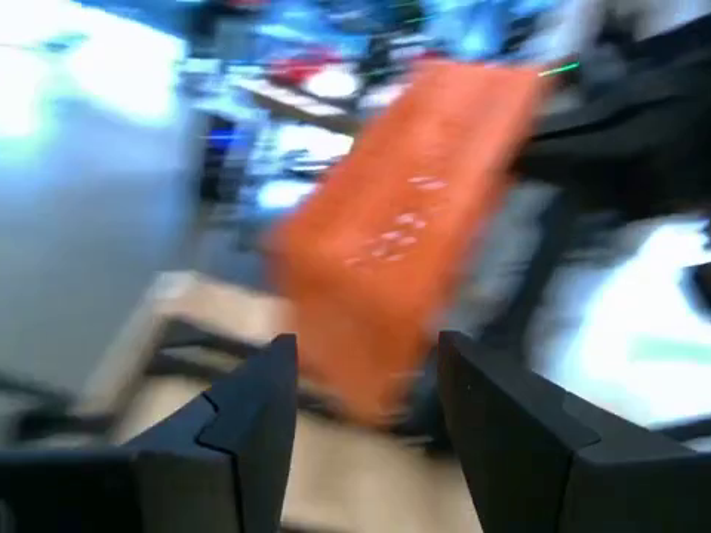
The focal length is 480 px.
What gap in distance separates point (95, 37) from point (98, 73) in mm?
363

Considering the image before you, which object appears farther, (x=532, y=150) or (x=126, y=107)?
(x=126, y=107)

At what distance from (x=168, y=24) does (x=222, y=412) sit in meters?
4.281

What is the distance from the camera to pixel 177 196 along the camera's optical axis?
2644 millimetres

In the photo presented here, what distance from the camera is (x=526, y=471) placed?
0.070 meters

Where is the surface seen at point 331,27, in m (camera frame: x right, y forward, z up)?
(-0.148, 2.827, 1.410)

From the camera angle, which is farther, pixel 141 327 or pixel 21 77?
pixel 21 77

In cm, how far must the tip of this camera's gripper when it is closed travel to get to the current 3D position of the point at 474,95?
16.3

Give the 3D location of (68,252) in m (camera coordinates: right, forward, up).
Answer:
(-1.224, 1.960, 0.060)

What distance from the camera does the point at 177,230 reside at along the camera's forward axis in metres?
2.380

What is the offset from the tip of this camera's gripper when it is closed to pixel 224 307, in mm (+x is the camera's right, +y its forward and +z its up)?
(-186, 548, -37)

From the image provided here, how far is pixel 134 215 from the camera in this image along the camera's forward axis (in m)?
2.344

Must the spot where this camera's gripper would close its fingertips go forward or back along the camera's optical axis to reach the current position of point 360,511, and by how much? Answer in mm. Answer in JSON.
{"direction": "forward", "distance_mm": 375}

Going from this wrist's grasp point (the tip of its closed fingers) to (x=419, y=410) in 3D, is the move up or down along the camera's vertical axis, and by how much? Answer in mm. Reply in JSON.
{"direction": "down", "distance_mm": 157}

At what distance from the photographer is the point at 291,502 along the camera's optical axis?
0.466 meters

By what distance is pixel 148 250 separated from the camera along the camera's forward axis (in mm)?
2166

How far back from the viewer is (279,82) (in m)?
1.770

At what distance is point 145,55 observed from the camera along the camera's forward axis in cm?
379.9

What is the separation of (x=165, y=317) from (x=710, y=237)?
1.786 ft

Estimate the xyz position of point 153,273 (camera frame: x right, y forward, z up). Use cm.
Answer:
(-89.2, 205.6, -3.0)

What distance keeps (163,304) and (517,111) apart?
1.721ft

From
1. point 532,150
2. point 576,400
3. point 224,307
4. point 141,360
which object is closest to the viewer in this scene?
point 576,400

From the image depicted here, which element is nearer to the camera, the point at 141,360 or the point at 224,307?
the point at 141,360

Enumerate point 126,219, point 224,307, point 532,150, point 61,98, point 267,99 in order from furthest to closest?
1. point 61,98
2. point 126,219
3. point 267,99
4. point 224,307
5. point 532,150

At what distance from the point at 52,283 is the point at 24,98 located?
186.4cm

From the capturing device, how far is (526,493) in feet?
0.230

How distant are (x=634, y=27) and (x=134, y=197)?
2590 millimetres
